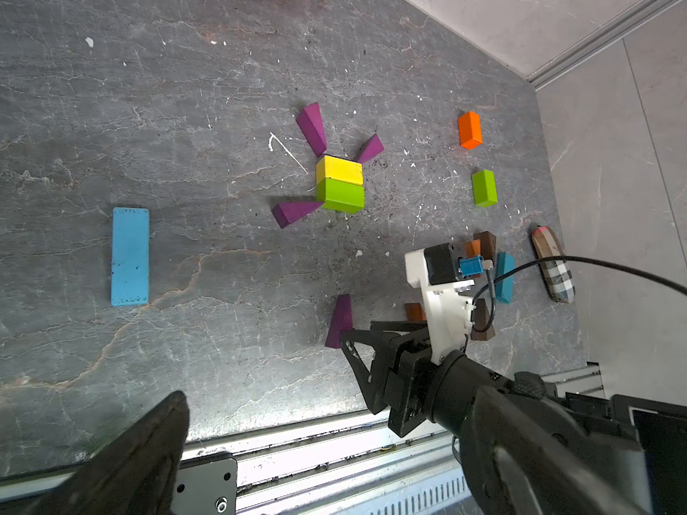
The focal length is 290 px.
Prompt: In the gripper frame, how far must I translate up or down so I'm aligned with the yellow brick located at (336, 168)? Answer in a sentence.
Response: I'd say 0.002 meters up.

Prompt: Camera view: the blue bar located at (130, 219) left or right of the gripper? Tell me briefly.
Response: The blue bar located at (130, 219)? left.

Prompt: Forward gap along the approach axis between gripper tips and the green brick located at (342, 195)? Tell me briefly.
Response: The green brick located at (342, 195): 0.302 meters.

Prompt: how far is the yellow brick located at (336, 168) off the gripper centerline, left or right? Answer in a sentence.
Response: I'd say 0.008 meters to the right.

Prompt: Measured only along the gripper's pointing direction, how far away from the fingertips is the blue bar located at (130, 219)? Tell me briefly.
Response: Still 0.192 meters.

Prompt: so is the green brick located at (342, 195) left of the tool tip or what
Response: nope

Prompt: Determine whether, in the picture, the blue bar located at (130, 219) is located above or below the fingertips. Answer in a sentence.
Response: In the picture, the blue bar located at (130, 219) is above the fingertips.

